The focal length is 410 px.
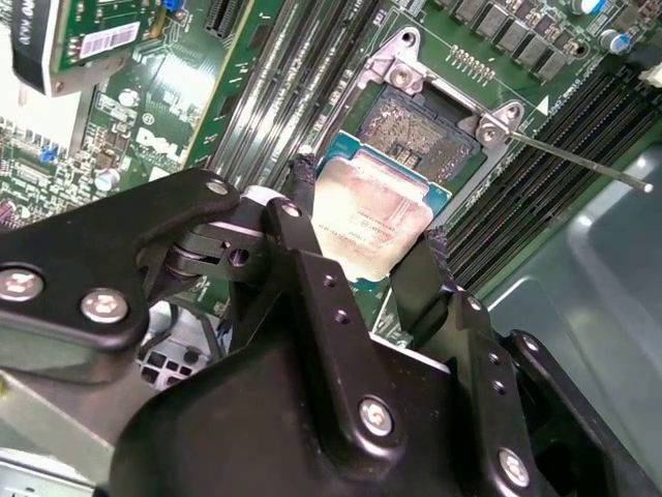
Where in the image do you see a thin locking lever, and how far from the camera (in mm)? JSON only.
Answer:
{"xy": [569, 157], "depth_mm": 142}

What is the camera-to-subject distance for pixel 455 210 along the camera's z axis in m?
0.20

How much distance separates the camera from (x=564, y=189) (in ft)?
0.64

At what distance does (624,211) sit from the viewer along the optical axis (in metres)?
0.19

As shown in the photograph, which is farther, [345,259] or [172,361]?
[172,361]

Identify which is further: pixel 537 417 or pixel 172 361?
pixel 172 361

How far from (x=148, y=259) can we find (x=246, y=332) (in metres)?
0.03

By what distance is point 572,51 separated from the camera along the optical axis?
0.16 m

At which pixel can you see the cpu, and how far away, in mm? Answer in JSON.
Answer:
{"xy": [378, 222], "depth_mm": 144}

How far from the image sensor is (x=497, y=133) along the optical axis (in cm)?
17.7

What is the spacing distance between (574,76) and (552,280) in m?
0.09

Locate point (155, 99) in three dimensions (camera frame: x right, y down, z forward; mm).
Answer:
(-78, -66, 183)

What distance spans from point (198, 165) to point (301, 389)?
0.447 feet

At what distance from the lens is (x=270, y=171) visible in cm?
19.7

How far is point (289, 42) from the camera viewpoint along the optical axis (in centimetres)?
16.5

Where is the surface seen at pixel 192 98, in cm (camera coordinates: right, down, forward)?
(-6.1, -6.6, 18.2)

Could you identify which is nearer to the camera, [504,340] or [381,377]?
[381,377]

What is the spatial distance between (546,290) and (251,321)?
0.17 meters

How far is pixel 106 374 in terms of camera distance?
60 mm
